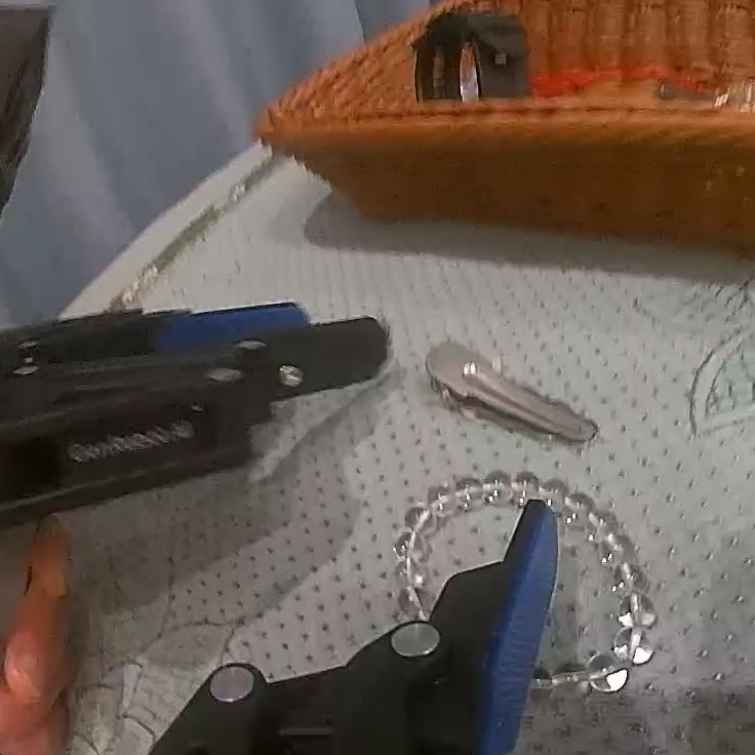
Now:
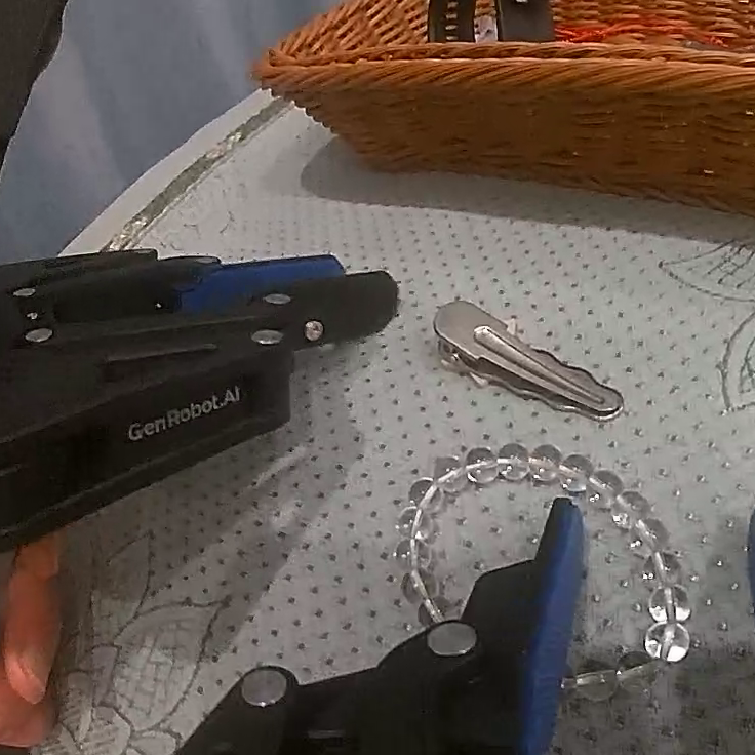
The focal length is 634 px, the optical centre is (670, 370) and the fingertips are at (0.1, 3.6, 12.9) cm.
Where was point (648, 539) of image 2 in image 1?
[617, 553]
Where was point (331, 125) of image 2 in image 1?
[329, 179]
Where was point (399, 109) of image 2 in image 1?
[390, 165]
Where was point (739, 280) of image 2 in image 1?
[707, 314]
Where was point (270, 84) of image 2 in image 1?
[270, 142]
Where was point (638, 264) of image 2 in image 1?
[614, 302]
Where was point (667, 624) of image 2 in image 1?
[633, 628]
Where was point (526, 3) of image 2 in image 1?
[504, 62]
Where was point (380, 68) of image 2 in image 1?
[370, 128]
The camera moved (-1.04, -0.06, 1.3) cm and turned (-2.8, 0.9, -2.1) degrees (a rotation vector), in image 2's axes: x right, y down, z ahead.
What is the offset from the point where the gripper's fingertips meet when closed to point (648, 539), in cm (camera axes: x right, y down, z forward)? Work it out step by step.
Match in image 1: (617, 553)
Lens distortion: small
Without the rotation = (617, 553) rotated by (2.8, -0.9, 2.1) degrees = (602, 518)
Shift in x = 602 - 648 = -46 px
Pixels from centre = 602 - 670 = -68 px
Depth = (focal length * move right - pixels from centre * move ahead) / shift = (634 * (-1.04) - (-68) * 1.3) / (-46) = (-659.36 - (-88.4)) / (-46) = -570.96 / (-46) = 12.4 cm
Right of the camera = (x - centre x) * depth / focal length = (648 - 670) * 12.4 / 634 = -0.4 cm
Down from the camera = (y - centre y) * depth / focal length = (539 - 370) * 12.4 / 634 = 3.3 cm
Offset = (right, down, depth) - fingertips = (-0.4, 3.3, 12.4) - (0.1, 3.6, 12.9) = (-0.5, -0.3, -0.5) cm
Would the fingertips close on that exact spot? yes
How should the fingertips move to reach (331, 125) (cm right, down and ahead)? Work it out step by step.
Match in image 1: (329, 179)
Lens distortion: too large to triangulate
Estimated depth ~ 20.7 cm
Right of the camera ~ -13.1 cm
Down from the camera ~ -9.5 cm
Offset = (right, down, depth) - fingertips = (-13.1, -9.5, 20.7) - (0.1, 3.6, 12.9) = (-13.2, -13.1, 7.8) cm
Would the fingertips close on that exact spot? no
